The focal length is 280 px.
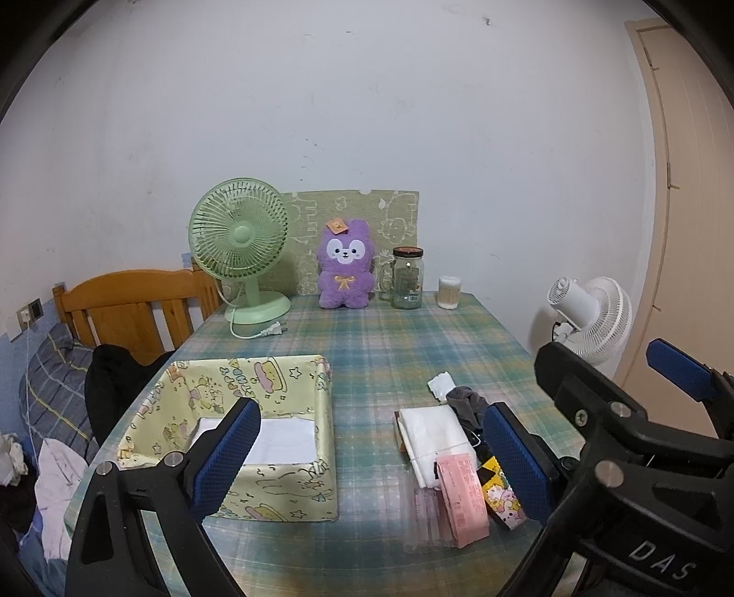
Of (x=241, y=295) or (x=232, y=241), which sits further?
(x=241, y=295)

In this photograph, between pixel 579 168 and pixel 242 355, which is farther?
pixel 579 168

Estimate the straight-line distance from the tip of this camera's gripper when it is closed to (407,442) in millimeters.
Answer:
163

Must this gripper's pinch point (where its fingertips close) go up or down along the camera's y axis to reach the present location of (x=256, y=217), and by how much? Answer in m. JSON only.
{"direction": "up", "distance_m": 0.240}

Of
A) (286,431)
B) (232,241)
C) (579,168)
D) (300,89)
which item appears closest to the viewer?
(286,431)

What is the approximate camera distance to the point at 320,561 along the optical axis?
17.9 centimetres

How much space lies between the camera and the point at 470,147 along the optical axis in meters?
0.63

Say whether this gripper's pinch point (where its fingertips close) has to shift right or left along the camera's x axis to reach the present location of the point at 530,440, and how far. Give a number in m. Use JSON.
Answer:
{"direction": "right", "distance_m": 0.054}

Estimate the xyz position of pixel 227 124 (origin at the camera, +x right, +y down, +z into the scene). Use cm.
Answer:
(-38.4, -52.9, 55.1)

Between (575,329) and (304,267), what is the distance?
0.82 meters

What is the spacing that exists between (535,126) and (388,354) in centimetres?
80.1

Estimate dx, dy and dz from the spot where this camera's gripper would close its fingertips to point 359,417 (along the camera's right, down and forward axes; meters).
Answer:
(-0.013, 0.092, 0.227)

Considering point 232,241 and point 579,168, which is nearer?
point 232,241

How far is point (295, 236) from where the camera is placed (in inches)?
27.98

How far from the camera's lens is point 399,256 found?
0.64 meters

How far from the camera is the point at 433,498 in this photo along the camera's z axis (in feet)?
0.76

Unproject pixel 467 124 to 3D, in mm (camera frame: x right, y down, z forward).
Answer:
(265, -533, 595)

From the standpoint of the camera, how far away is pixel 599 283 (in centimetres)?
65.4

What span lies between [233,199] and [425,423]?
509mm

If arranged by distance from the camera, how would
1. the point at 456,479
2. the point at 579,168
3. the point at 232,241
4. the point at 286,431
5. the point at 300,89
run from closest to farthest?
1. the point at 456,479
2. the point at 286,431
3. the point at 232,241
4. the point at 300,89
5. the point at 579,168

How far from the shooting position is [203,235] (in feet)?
1.54

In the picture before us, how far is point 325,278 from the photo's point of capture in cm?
66.8

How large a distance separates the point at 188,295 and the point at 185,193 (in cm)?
30.4

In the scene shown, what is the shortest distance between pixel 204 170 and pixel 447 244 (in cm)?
71.5

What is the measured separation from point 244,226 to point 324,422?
42.5 cm

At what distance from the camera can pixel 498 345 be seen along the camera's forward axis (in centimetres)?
52.1

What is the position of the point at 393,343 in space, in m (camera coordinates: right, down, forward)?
(0.045, 0.043, 0.535)
